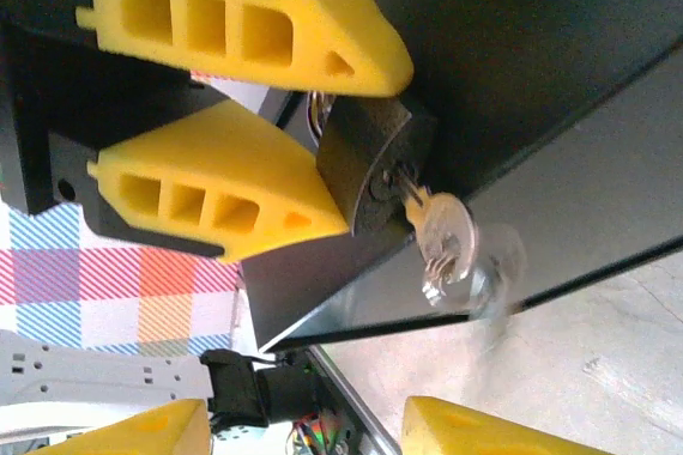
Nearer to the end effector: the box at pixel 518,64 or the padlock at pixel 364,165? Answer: the padlock
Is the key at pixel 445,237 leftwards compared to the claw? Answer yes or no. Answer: no
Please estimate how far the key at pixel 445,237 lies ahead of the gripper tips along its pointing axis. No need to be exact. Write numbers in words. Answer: one centimetre
